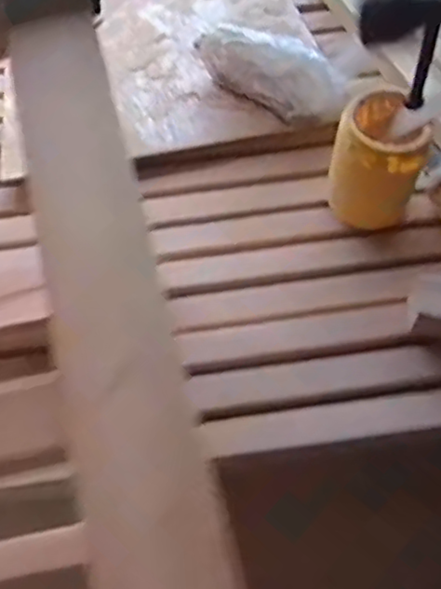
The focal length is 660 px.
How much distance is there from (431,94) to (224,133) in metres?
0.25

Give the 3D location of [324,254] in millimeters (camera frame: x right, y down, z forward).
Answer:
(117, -45, 755)

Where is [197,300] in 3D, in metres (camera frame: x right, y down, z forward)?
(-0.025, 0.006, 0.709)

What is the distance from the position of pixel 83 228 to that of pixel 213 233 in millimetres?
530

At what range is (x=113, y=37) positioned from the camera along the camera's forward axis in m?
0.90

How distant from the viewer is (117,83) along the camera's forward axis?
0.85m

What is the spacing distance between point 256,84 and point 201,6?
0.18 m

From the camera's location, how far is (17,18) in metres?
0.37

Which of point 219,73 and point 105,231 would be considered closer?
point 105,231

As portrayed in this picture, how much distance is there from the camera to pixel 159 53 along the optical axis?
0.87 meters

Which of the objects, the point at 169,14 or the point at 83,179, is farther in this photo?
the point at 169,14

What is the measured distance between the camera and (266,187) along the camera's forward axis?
79.9 cm

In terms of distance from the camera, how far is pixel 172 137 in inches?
32.00

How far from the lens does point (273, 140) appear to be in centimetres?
81.2

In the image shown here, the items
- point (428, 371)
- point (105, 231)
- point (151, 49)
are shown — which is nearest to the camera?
point (105, 231)

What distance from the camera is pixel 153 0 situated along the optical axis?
0.94 m

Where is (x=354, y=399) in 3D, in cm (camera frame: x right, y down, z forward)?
(13.3, 10.3, 67.9)

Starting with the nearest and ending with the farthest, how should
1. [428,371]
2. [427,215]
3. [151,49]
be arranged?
[428,371]
[427,215]
[151,49]

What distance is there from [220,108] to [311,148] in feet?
0.44

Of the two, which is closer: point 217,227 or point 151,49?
point 217,227

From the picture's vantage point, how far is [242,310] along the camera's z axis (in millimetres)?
711

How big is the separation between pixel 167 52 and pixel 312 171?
0.27 m

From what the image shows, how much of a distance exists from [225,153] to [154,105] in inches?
4.79
